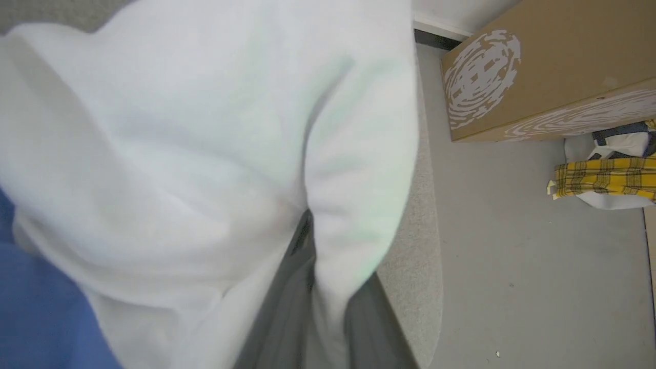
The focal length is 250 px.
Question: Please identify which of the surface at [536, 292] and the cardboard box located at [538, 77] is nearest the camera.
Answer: The cardboard box located at [538, 77].

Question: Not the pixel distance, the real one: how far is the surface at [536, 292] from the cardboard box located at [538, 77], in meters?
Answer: 0.583 meters.

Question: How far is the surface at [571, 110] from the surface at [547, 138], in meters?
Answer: 0.365 meters.

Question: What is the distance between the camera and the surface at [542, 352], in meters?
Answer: 0.666 meters.

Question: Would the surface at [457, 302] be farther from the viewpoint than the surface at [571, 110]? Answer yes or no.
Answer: Yes.

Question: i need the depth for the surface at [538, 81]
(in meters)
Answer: 0.475 meters.

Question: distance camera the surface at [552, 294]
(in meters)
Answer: 0.707 meters.

